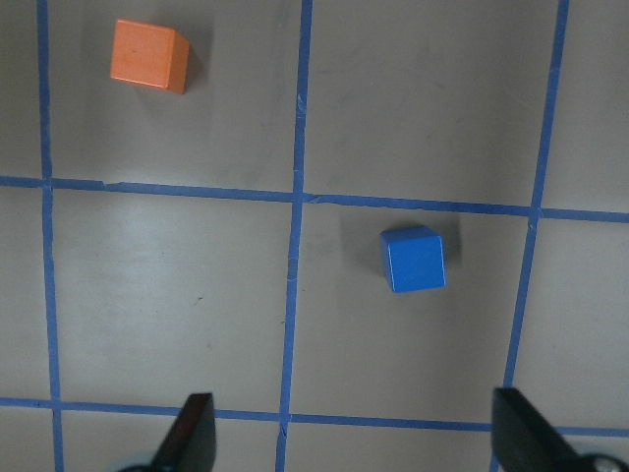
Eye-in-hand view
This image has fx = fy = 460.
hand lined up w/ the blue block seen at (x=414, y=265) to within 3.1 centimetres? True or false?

False.

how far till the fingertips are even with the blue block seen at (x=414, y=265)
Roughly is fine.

About 0.25 metres.

